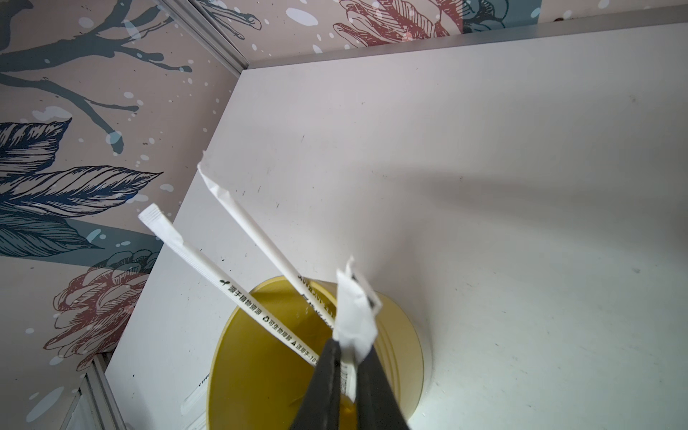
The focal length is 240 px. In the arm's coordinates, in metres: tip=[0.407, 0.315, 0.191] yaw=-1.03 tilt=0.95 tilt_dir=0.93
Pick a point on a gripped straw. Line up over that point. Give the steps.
Gripped straw: pixel (295, 344)
Spot straight below the gripper: (346, 350)
Error right in the picture ≈ -0.074 m
Error up in the picture ≈ -0.006 m, ignoring height (the point only appears above the landing spot because of the viewpoint)
Picture right, in the arm's axes = (cos(yaw), sin(yaw)) = (cos(-1.03), sin(-1.03)) = (0.515, -0.857)
Picture up, in the arm's axes = (-sin(yaw), cos(yaw)) = (0.857, 0.515)
Move = error right × picture right + error up × picture up = -0.074 × (0.515, -0.857) + (-0.006) × (0.857, 0.515) = (-0.043, 0.060) m
Goal = tip + move = (0.407, 0.315) + (-0.043, 0.060) = (0.364, 0.375) m
Distance to move = √((-0.043)² + 0.060²) = 0.074 m
Lined up before moving (within 0.02 m)? 0.074 ≥ 0.02, so no
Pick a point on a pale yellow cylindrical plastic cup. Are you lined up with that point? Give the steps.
Pale yellow cylindrical plastic cup: pixel (261, 375)
Spot straight below the gripper: (346, 350)
Error right in the picture ≈ -0.103 m
Error up in the picture ≈ -0.027 m
Picture right, in the arm's axes = (cos(yaw), sin(yaw)) = (cos(-1.03), sin(-1.03)) = (0.515, -0.857)
Picture up, in the arm's axes = (-sin(yaw), cos(yaw)) = (0.857, 0.515)
Move = error right × picture right + error up × picture up = -0.103 × (0.515, -0.857) + (-0.027) × (0.857, 0.515) = (-0.076, 0.074) m
Goal = tip + move = (0.407, 0.315) + (-0.076, 0.074) = (0.331, 0.389) m
Distance to move = √((-0.076)² + 0.074²) = 0.106 m
Lined up (within 0.02 m)? 0.106 ≥ 0.02, so no
